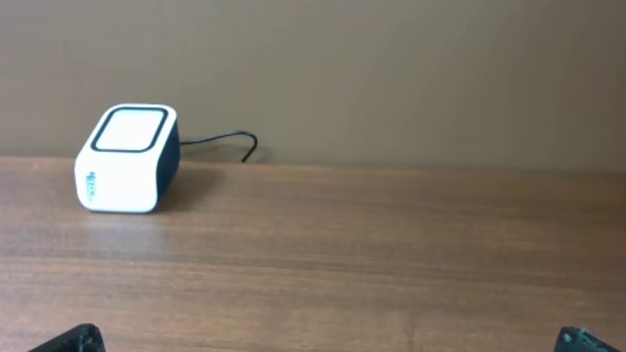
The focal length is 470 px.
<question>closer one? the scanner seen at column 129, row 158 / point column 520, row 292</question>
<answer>point column 520, row 292</answer>
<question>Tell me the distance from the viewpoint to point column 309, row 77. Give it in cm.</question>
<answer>60.2</answer>
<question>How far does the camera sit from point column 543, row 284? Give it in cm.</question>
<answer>40.8</answer>
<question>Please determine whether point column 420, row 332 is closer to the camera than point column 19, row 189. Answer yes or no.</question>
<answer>yes</answer>
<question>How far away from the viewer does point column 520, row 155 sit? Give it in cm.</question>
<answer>62.8</answer>
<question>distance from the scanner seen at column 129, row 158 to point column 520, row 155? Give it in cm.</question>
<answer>49.9</answer>
